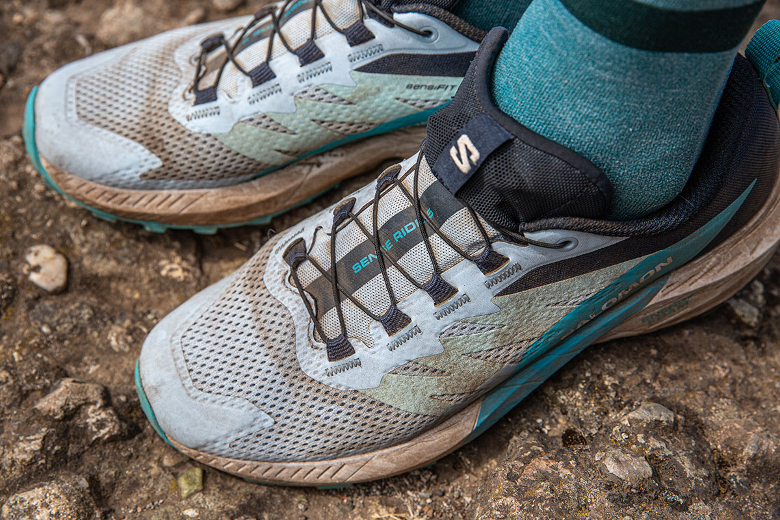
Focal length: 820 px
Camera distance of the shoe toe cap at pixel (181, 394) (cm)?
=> 30.9 cm
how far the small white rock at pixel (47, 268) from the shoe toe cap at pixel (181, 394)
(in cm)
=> 10.7 cm
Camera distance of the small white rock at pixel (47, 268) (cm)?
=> 37.0 cm
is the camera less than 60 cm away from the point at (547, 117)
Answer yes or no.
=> yes
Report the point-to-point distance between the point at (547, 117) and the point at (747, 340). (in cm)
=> 15.5 cm
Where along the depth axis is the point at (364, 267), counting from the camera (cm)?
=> 29.9 cm
